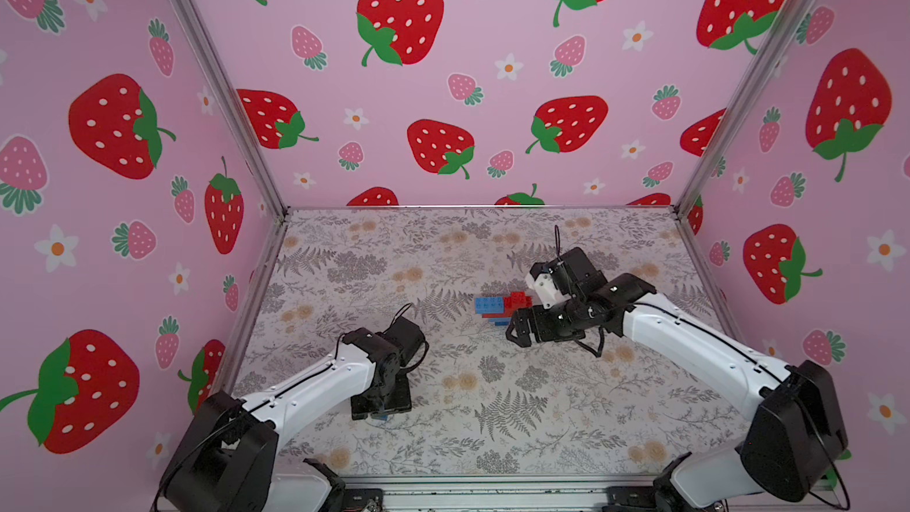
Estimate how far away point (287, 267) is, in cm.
110.4
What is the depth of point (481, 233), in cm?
118.4
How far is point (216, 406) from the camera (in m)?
0.443
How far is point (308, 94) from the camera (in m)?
0.994
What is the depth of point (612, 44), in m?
0.916
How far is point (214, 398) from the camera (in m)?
0.454
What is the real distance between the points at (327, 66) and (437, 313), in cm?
61.7
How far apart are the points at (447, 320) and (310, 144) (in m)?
0.576
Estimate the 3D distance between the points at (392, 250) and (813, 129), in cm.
94.9
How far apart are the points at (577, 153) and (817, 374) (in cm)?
78.4
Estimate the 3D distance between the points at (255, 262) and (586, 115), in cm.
95.2
